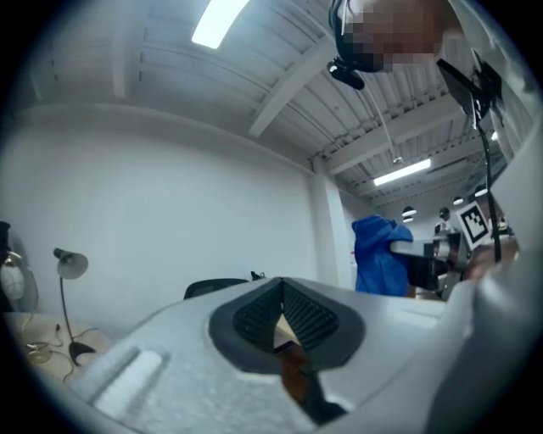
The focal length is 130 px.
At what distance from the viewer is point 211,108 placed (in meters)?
1.028

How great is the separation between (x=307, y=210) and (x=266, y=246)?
2.628 ft

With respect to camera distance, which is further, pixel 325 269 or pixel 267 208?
pixel 325 269

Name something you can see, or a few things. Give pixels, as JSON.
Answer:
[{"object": "cloth", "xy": [377, 255]}]

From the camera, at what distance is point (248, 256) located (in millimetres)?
1086

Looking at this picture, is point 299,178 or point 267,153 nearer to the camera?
point 267,153

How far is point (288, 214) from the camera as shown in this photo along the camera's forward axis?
4.855 ft

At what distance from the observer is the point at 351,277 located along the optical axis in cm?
161.6

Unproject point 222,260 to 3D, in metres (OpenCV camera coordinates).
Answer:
(-0.407, 0.354, 0.956)

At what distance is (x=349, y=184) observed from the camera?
278.0 centimetres

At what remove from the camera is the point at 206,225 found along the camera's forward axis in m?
0.951

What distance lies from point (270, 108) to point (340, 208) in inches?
64.81

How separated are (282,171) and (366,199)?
344.0 centimetres

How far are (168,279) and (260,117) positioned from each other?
1595 millimetres

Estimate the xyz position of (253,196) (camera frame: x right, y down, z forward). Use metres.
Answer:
(-0.204, -0.206, 1.262)

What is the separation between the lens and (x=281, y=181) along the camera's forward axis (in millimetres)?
1536

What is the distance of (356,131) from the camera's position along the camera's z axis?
1.410m

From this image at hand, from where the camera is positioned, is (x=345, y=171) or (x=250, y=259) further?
(x=345, y=171)
